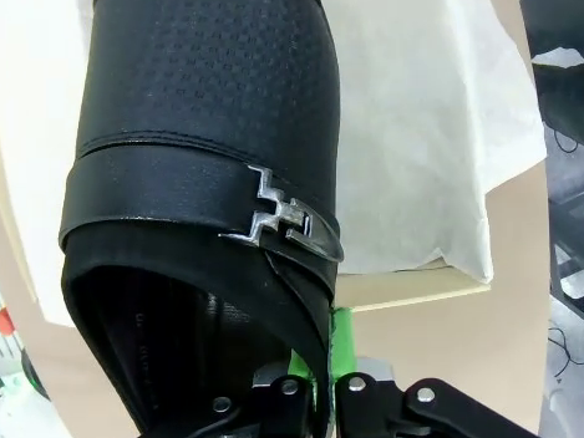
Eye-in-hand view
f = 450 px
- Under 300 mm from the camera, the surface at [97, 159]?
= yep
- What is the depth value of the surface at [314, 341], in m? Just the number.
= 0.123
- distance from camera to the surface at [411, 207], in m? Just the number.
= 0.271
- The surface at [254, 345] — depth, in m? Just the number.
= 0.154
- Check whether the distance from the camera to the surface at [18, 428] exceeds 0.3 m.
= yep
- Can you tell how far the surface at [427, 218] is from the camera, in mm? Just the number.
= 271
